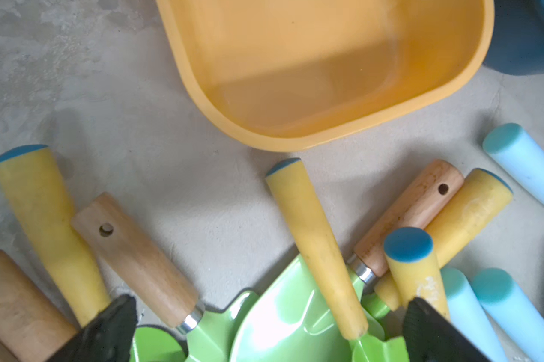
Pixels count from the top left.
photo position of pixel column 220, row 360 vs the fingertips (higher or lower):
lower
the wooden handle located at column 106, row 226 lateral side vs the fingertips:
left
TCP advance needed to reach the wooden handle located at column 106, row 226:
5.9 cm
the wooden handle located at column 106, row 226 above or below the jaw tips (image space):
above
